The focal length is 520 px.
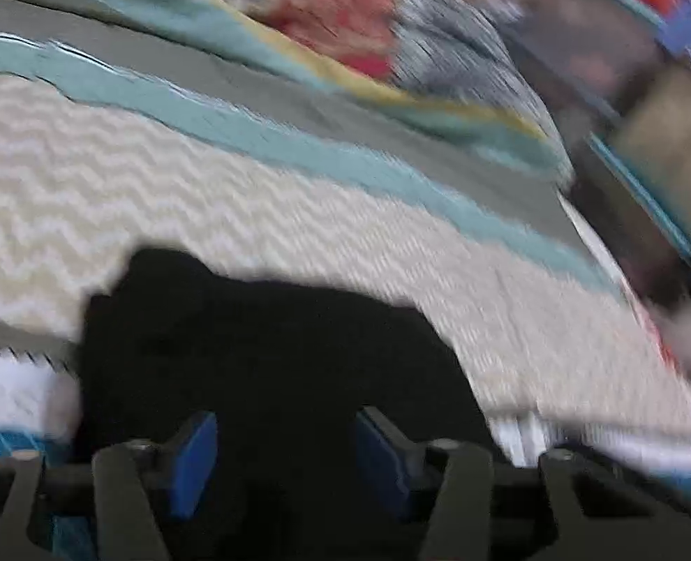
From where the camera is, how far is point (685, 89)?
89.4 cm

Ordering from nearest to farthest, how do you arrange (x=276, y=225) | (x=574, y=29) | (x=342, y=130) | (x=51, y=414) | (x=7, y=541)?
(x=7, y=541) < (x=51, y=414) < (x=276, y=225) < (x=342, y=130) < (x=574, y=29)

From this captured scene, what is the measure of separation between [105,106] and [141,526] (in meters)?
0.455

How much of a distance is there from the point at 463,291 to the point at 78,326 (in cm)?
36.9

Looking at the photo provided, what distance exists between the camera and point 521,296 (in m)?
0.592

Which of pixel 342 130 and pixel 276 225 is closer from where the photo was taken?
pixel 276 225

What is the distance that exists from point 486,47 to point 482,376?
31.75 inches

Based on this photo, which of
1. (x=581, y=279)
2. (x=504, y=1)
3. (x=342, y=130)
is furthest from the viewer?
(x=504, y=1)

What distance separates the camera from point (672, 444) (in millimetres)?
555

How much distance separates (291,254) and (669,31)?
1.108m

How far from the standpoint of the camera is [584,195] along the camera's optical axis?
110.4 cm

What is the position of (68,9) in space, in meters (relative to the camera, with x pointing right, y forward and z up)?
(-0.325, 0.505, 0.335)

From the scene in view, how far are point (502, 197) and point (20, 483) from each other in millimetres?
819

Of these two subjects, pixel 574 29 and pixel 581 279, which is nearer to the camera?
pixel 581 279

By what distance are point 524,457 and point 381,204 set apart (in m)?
0.303

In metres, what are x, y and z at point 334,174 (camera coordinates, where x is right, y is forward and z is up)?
(-0.011, 0.563, 0.116)

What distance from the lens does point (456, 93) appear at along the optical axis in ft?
2.884

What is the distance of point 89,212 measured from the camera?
1.067 feet

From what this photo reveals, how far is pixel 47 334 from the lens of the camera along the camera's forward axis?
0.245m

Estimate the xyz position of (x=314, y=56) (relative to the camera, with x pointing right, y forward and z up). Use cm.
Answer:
(-3.7, 66.6, 30.5)

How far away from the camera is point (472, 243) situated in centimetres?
62.4

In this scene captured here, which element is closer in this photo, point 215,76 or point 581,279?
point 215,76

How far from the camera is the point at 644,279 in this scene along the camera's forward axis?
38.44 inches
